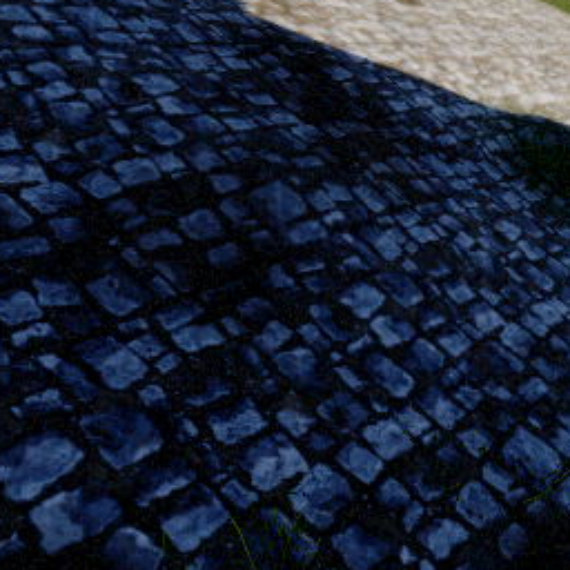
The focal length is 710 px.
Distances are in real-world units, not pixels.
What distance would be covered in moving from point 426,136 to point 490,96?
8.58ft

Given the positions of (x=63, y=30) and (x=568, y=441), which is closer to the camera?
(x=568, y=441)

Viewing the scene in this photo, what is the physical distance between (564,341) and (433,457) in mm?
2398

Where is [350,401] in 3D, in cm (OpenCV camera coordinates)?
(45, 77, 475)

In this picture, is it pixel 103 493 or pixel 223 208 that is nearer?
pixel 103 493

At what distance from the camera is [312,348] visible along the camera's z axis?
500cm

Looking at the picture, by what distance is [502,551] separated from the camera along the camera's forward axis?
14.0ft

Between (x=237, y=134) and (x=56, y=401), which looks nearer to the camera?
(x=56, y=401)

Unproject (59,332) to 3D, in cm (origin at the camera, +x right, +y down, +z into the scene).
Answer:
(-131, 27, 430)

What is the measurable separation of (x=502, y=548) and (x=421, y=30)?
29.9ft

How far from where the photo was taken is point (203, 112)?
21.2ft

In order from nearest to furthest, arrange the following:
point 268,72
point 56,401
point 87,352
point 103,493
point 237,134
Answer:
point 103,493 → point 56,401 → point 87,352 → point 237,134 → point 268,72

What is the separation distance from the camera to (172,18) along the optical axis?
24.9 feet

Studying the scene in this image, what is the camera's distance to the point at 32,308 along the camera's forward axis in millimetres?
4345

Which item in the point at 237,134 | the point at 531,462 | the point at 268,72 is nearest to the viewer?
the point at 531,462

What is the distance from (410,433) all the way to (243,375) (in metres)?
1.18

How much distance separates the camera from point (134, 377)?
4.26 meters

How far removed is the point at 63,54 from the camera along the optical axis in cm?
620

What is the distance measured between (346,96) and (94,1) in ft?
9.40

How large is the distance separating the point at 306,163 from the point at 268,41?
2524 mm

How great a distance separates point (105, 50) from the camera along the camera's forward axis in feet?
21.4

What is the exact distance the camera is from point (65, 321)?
438 cm

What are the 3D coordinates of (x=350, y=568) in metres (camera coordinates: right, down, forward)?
(0.36, 1.48, 3.81)
